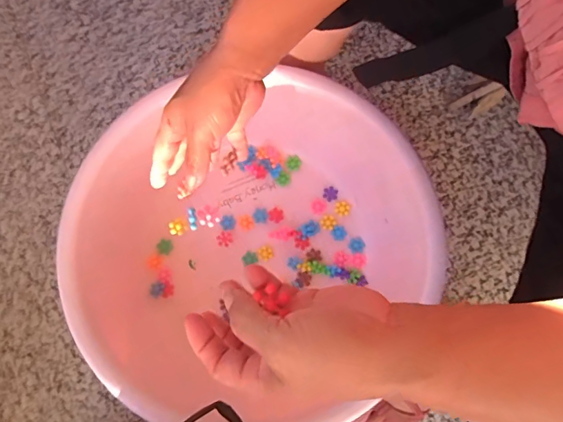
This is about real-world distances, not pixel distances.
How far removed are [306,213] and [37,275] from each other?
17.87 inches

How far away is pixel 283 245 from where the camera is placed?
27.37 inches

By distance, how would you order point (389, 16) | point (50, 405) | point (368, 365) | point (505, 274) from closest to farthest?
1. point (368, 365)
2. point (389, 16)
3. point (50, 405)
4. point (505, 274)

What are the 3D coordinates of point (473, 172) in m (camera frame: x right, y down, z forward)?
(0.338, -0.067, 0.758)

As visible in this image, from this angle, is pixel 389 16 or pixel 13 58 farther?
pixel 13 58

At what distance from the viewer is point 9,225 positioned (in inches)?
27.90

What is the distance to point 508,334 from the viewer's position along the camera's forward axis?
23.2 cm

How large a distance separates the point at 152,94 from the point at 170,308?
1.057 feet

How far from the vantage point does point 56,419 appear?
2.159ft

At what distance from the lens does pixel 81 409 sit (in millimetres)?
663

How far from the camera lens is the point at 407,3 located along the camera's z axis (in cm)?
43.3

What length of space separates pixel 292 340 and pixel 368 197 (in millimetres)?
539

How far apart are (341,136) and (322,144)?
0.035 metres

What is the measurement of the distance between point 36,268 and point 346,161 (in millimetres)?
546

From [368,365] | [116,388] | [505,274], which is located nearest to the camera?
[368,365]

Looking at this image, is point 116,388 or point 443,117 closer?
point 116,388

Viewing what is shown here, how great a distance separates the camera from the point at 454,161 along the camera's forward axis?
759mm

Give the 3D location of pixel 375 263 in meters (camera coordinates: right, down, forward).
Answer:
(0.154, 0.085, 0.704)

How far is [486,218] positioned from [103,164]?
0.620 m

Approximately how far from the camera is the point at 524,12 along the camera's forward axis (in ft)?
0.919

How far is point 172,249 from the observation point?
71.5 centimetres

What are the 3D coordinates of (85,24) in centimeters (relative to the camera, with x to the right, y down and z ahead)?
(-35.9, -34.1, 78.3)

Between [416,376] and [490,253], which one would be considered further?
[490,253]
